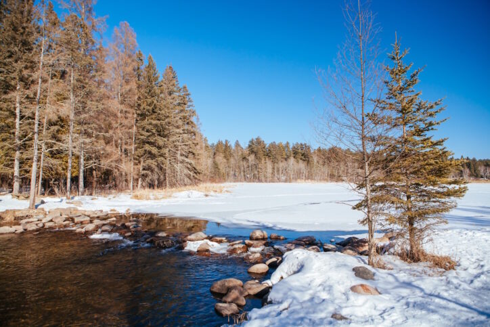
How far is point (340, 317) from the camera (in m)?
3.939
